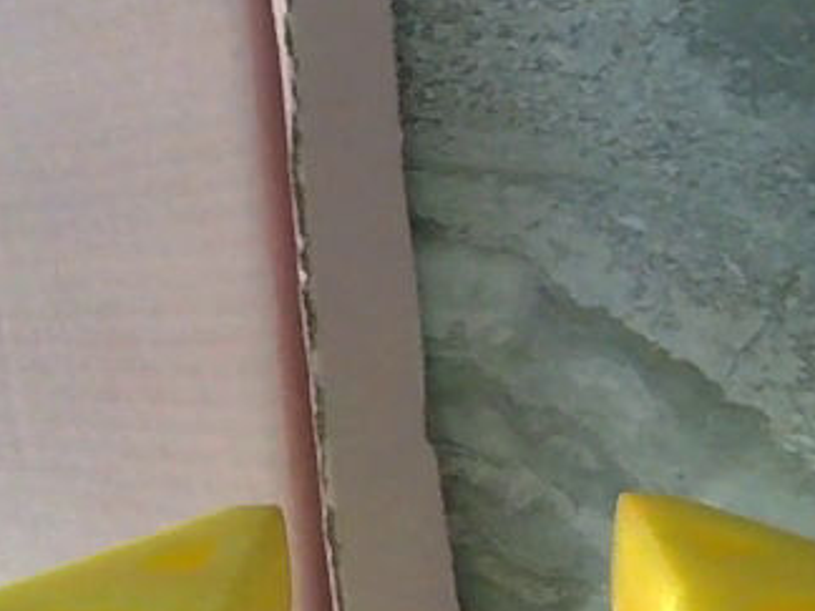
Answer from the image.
**find the forward offset of the paper box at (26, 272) from the fingertips along the tool axis**
6.1 cm

**Does the paper box lie left or right of the jaws?**
left

